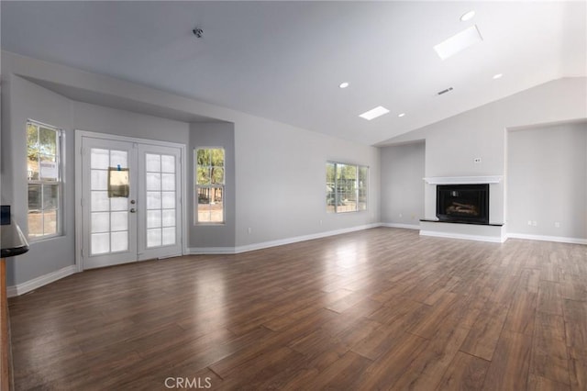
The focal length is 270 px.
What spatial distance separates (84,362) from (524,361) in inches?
124

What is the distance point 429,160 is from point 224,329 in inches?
291

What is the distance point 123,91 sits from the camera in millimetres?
3951

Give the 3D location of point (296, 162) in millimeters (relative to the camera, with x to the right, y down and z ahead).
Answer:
(78, -792, 6672)

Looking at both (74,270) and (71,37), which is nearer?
(71,37)

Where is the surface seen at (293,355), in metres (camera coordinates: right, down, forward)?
(0.00, 1.19, 2.03)

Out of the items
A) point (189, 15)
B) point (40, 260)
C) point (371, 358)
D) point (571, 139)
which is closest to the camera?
point (371, 358)

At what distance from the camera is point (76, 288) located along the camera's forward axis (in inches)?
137

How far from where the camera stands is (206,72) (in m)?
3.99

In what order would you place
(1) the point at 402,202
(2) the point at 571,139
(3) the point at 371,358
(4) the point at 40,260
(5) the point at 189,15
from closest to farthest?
(3) the point at 371,358 → (5) the point at 189,15 → (4) the point at 40,260 → (2) the point at 571,139 → (1) the point at 402,202

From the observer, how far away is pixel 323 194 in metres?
7.42

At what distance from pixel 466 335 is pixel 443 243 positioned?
4.56 metres

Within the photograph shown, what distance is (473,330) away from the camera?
239 cm

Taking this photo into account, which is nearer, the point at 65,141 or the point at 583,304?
the point at 583,304

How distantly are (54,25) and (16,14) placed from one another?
0.90 feet

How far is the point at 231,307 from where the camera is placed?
9.41 feet

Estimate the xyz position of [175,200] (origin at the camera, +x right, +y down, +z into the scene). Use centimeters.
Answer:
(-226, 10, 525)

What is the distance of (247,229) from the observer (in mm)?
5637

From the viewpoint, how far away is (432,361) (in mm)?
1965

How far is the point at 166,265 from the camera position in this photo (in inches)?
179

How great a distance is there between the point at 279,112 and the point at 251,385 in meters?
4.92

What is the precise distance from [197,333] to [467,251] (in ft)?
17.9

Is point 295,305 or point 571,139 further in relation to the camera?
point 571,139
